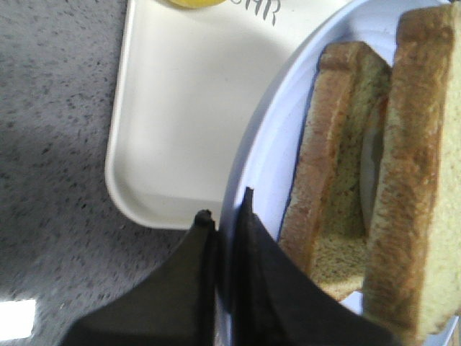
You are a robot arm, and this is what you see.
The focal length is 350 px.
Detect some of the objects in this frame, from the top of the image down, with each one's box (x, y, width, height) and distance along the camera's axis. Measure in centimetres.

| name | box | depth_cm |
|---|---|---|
| white plastic tray | [105, 0, 244, 229] | 26.0 |
| bread slice | [363, 3, 98, 342] | 11.4 |
| bread slice | [279, 42, 111, 258] | 14.6 |

